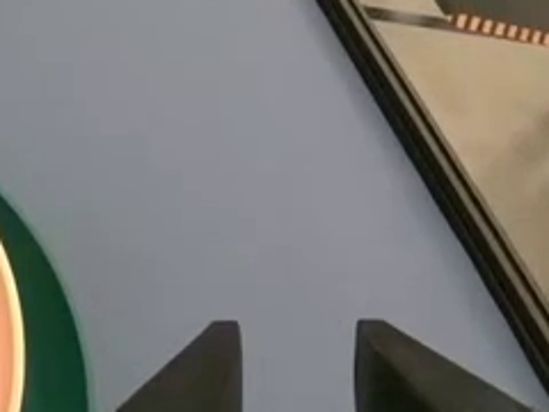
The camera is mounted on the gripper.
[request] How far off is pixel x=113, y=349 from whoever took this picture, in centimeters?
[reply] Roughly 30.1 cm.
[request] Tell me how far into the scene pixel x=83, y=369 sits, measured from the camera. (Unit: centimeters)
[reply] Close to 24.6 cm.
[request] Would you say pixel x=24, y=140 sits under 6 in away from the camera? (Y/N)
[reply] N
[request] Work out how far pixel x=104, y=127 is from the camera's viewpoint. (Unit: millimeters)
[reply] It's roughly 379 mm from the lens.
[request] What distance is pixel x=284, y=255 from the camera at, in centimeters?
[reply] Its depth is about 37.7 cm.
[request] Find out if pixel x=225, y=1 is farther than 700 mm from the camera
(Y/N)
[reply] N
